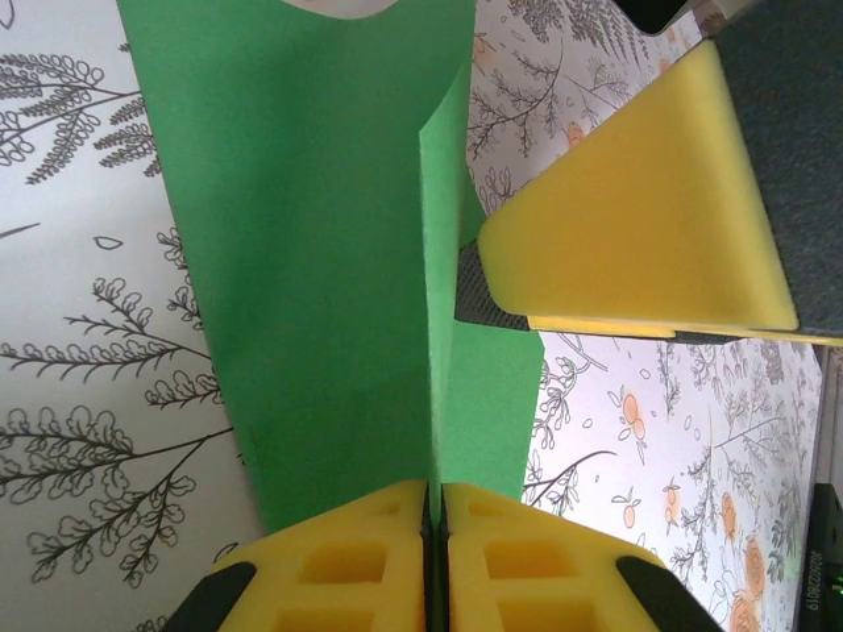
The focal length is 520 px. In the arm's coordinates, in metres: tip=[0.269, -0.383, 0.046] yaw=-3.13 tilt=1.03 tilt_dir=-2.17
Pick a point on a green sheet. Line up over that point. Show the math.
Green sheet: at (308, 131)
Where the gripper would land: (357, 503)
Gap right in the picture ≈ -0.020 m
Gap up in the picture ≈ 0.084 m
Picture right, in the arm's axes = (cos(yaw), sin(yaw)) = (cos(-3.13), sin(-3.13)) = (-1.000, -0.012)
Picture up, in the arm's axes = (-sin(yaw), cos(yaw)) = (0.012, -1.000)
Move = gap right × picture right + gap up × picture up = -0.020 × (-1.000, -0.012) + 0.084 × (0.012, -1.000) = (0.021, -0.084) m
Goal = tip + move = (0.269, -0.383) + (0.021, -0.084) = (0.290, -0.467) m
Length of the move = √(0.021² + (-0.084)²) = 0.087 m
Lined up before the move (within 0.02 m)? 0.087 ≥ 0.02, so no
